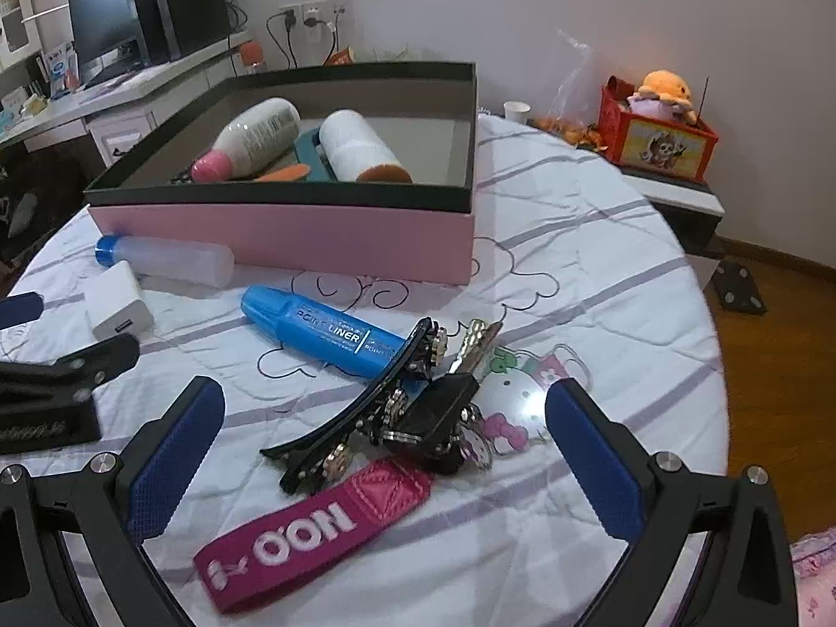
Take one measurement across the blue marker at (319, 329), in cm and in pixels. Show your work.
True size ≈ 2.5 cm
Edges: (308, 355), (329, 307)
Size in the image = sqrt((329 - 308)^2 + (355 - 307)^2) = 52 px
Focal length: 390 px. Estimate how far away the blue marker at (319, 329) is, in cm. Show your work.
Distance = focal length * true size / size in the image = 390 * 2.5 / 52 = 18.8 cm
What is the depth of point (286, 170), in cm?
25.4
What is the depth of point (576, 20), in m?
0.786
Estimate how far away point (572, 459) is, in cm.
8.6
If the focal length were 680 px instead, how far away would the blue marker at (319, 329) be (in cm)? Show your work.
Distance = focal length * true size / size in the image = 680 * 2.5 / 52 = 32.7 cm
